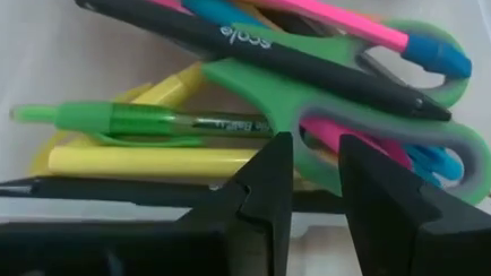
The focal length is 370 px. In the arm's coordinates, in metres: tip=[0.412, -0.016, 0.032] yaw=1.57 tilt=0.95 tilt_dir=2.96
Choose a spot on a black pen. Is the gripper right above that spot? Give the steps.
Black pen: at (224, 41)
Where the gripper would land: (279, 192)
Offset right in the image ≈ -0.030 m
Offset up in the image ≈ 0.033 m
Image right, in the arm's axes = (cos(yaw), sin(yaw)) = (cos(1.57), sin(1.57)) = (0.001, 1.000)
Image up, in the arm's axes = (-sin(yaw), cos(yaw)) = (-1.000, 0.001)
Move = offset right * image right + offset up * image up = -0.030 * (0.001, 1.000) + 0.033 * (-1.000, 0.001) = (-0.033, -0.030) m
Goal = tip + move = (0.412, -0.016) + (-0.033, -0.030) = (0.379, -0.046) m
Length of the move = sqrt((-0.033)^2 + (-0.030)^2) = 0.045 m
Lined up (within 0.02 m)? 0.045 >= 0.02, so no
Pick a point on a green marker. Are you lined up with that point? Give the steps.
Green marker: at (161, 124)
Where the gripper would land: (279, 192)
Offset right in the image ≈ -0.047 m
Offset up in the image ≈ 0.010 m
Image right, in the arm's axes = (cos(yaw), sin(yaw)) = (cos(1.57), sin(1.57)) = (0.001, 1.000)
Image up, in the arm's axes = (-sin(yaw), cos(yaw)) = (-1.000, 0.001)
Move = offset right * image right + offset up * image up = -0.047 * (0.001, 1.000) + 0.010 * (-1.000, 0.001) = (-0.010, -0.047) m
Goal = tip + move = (0.412, -0.016) + (-0.010, -0.047) = (0.402, -0.063) m
Length of the move = sqrt((-0.010)^2 + (-0.047)^2) = 0.048 m
Lined up (within 0.02 m)? 0.048 >= 0.02, so no
